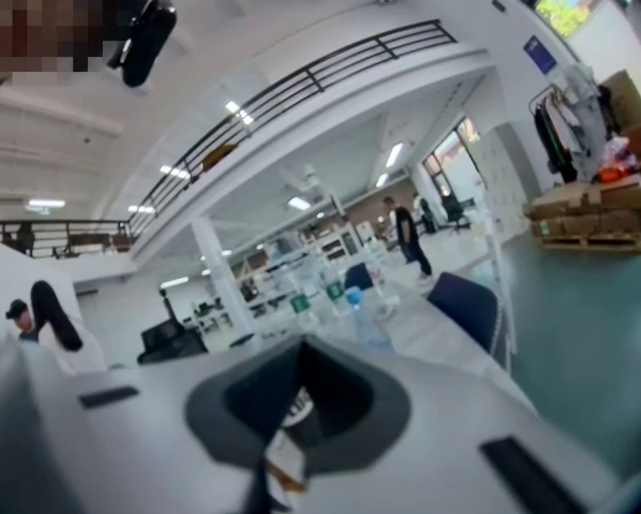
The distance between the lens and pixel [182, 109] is 8 feet.
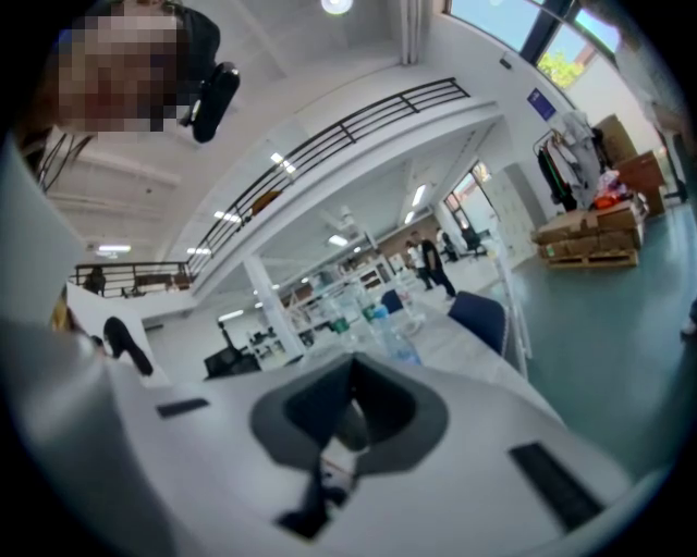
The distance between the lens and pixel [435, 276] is 10 feet.
